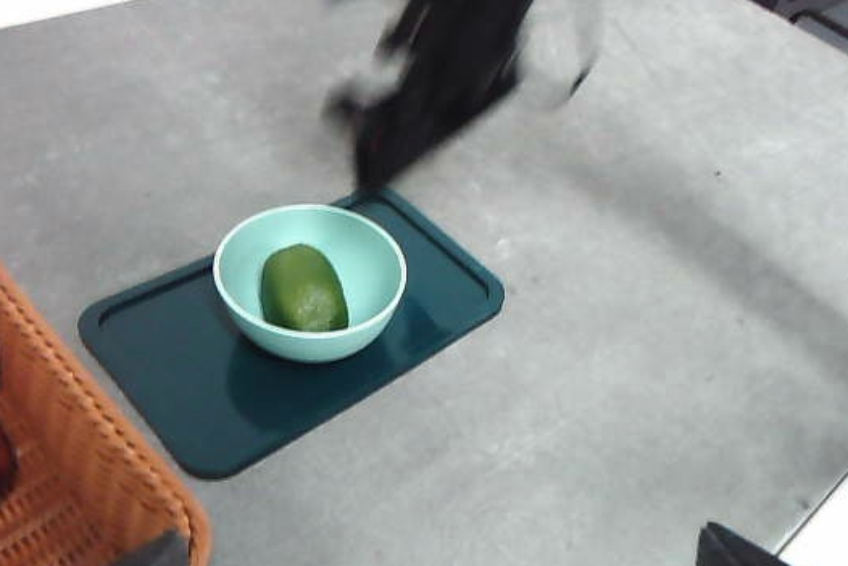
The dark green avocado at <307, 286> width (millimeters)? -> 51 mm
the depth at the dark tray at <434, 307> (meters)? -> Approximately 0.540 m.
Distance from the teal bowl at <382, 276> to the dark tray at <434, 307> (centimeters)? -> It's about 5.6 cm.
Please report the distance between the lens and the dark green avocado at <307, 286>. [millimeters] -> Looks like 468 mm.
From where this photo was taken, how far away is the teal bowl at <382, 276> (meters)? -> Somewhere near 0.500 m.
